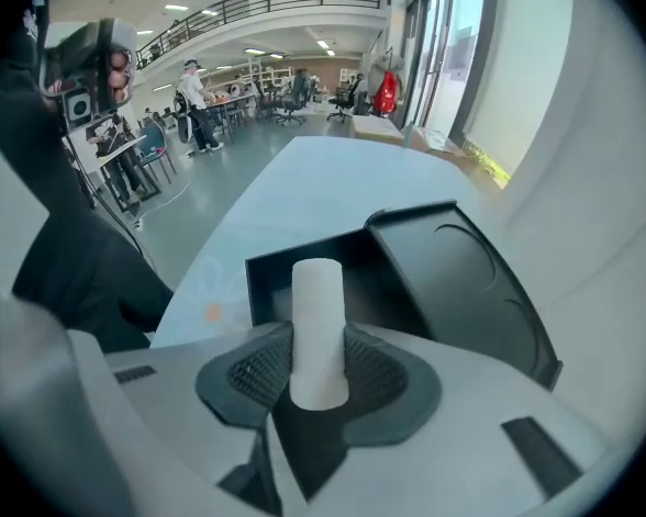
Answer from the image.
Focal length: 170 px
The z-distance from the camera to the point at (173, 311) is 0.16 m.
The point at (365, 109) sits 2.44 m from the camera.
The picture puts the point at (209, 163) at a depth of 1.97 m.
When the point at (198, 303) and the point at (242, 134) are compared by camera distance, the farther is the point at (242, 134).
